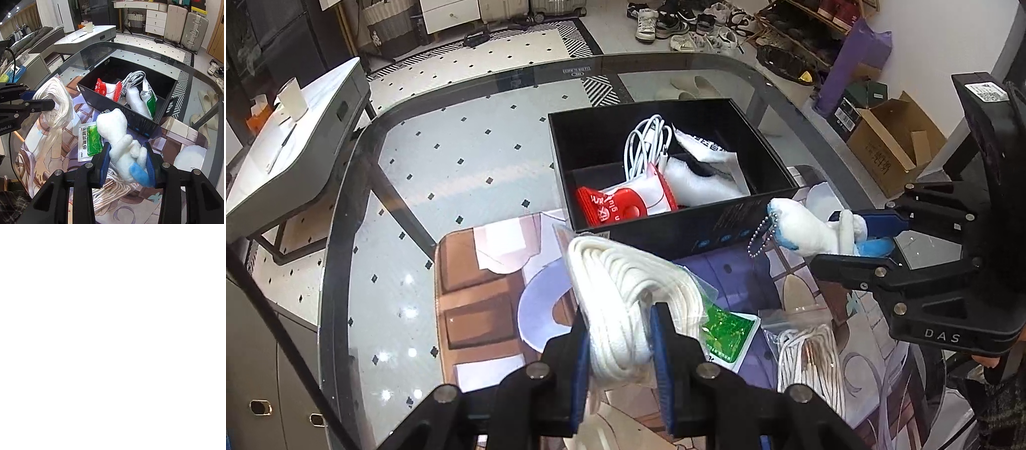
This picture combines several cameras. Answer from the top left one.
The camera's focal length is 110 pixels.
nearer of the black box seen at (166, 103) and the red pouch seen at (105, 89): the black box
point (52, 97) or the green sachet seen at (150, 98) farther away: the green sachet seen at (150, 98)
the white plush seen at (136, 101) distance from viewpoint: 201 millimeters
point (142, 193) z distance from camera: 144 millimeters
